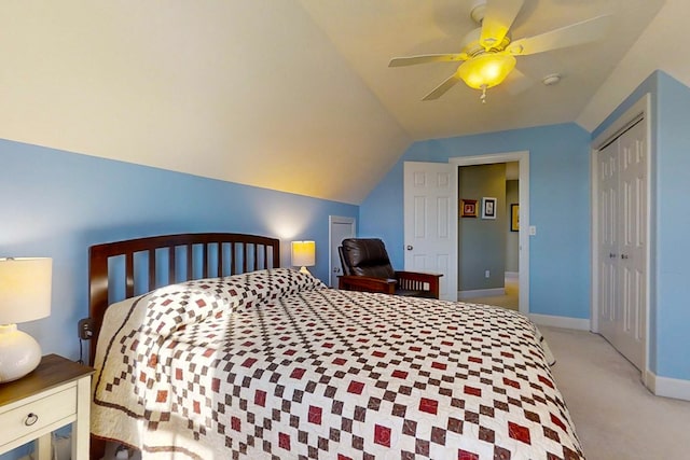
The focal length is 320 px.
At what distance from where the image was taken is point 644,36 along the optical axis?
212cm

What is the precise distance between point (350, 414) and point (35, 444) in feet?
5.00

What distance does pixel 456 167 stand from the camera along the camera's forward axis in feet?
14.2

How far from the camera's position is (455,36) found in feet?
6.88

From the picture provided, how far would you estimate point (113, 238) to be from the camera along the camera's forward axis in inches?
69.1

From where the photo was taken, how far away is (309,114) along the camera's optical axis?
262cm

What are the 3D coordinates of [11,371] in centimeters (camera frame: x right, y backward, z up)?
(-113, -110, -48)

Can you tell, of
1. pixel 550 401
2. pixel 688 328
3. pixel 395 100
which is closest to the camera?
pixel 550 401

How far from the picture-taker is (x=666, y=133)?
2213 mm

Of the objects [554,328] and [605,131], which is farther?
[554,328]

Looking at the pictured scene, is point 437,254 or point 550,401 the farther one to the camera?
point 437,254

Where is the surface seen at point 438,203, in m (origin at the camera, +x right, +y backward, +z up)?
(1.22, -4.25, 0.35)

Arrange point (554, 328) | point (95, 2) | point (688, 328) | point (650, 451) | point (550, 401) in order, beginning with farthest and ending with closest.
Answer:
1. point (554, 328)
2. point (688, 328)
3. point (650, 451)
4. point (95, 2)
5. point (550, 401)

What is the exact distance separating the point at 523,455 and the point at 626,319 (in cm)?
296

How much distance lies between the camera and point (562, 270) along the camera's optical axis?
12.6 feet

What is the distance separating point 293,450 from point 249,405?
8.2 inches

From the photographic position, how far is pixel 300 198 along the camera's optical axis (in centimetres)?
338

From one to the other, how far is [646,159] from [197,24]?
10.1 feet

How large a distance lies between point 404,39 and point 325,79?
630mm

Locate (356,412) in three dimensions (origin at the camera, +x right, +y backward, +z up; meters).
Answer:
(0.03, -0.95, -0.53)

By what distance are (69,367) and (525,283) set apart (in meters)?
4.28

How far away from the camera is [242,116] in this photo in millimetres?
2162

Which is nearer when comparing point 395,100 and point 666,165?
point 666,165
